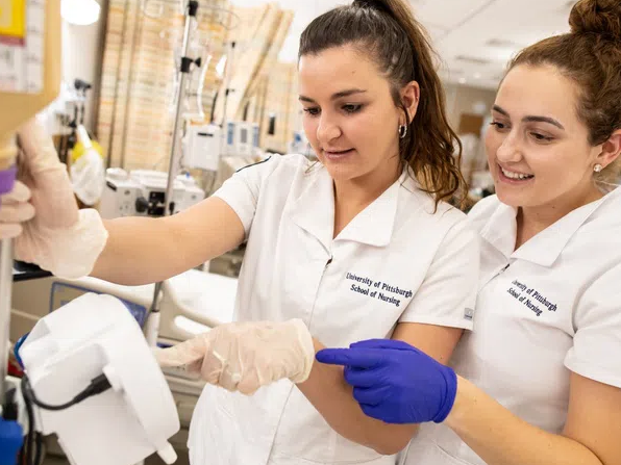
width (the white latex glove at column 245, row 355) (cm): 8.6
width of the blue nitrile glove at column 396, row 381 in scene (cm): 10.2
